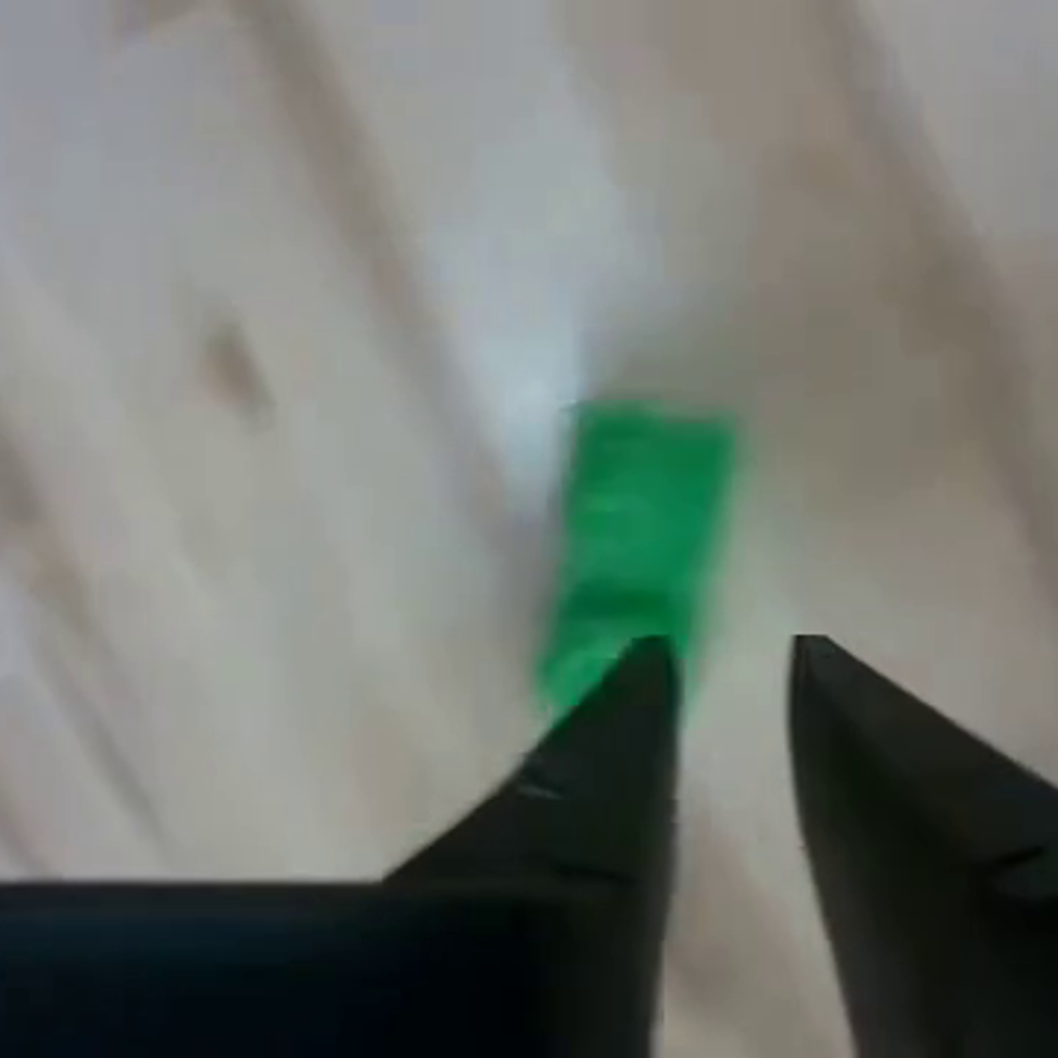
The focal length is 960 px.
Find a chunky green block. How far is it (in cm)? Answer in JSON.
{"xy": [653, 456], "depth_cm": 18.1}
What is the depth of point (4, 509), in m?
0.23
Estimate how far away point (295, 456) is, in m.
0.21
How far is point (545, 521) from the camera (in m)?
0.21
